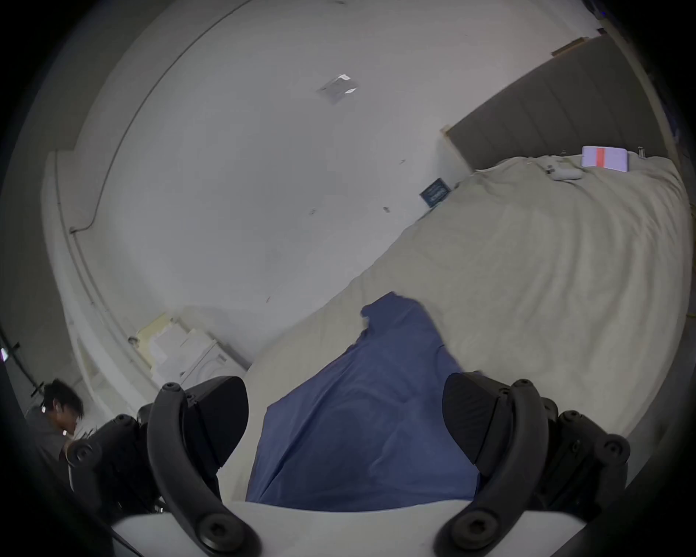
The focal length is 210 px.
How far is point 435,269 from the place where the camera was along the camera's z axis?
603 millimetres

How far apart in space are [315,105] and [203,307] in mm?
1704

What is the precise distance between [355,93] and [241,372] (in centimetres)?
214.3

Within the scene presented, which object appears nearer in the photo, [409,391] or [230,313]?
[409,391]

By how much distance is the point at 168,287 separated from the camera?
1.416 meters

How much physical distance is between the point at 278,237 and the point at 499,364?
1.283 m

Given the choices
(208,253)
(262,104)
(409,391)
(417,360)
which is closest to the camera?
(409,391)

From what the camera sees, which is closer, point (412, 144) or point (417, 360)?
point (417, 360)

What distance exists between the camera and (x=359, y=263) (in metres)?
1.299

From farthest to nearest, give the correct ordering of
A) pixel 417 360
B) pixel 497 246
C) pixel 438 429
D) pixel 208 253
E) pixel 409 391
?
pixel 208 253 > pixel 497 246 > pixel 417 360 > pixel 409 391 > pixel 438 429

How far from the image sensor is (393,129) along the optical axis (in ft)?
3.434

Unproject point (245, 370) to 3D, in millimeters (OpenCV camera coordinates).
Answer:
(-830, 750, 1470)

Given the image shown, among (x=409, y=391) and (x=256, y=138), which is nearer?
(x=409, y=391)

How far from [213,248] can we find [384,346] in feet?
4.530

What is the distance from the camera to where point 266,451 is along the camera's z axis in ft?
1.418

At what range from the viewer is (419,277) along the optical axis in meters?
0.639

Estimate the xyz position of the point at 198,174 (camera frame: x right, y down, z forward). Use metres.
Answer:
(-1.072, -0.746, 1.133)

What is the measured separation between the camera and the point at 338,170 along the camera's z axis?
3.732 feet

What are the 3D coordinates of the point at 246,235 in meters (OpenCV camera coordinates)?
(-0.673, -0.284, 1.270)

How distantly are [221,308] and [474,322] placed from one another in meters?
1.660

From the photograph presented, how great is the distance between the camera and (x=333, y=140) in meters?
1.080

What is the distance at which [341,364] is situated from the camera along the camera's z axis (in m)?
0.571

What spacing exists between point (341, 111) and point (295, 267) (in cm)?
103.9
